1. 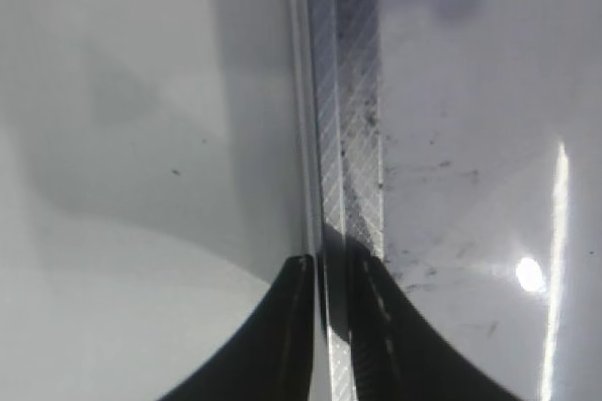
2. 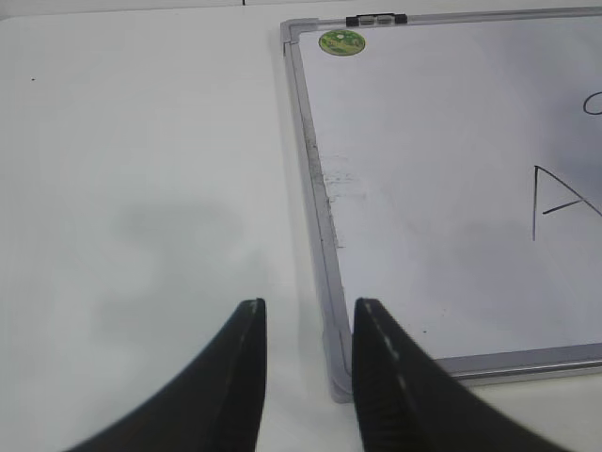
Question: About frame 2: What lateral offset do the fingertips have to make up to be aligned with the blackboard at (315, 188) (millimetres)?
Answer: 8 to the right

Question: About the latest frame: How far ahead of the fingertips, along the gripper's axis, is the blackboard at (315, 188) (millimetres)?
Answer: 285

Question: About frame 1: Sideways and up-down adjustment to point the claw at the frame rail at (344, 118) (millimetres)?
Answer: 2 to the right / 46 up

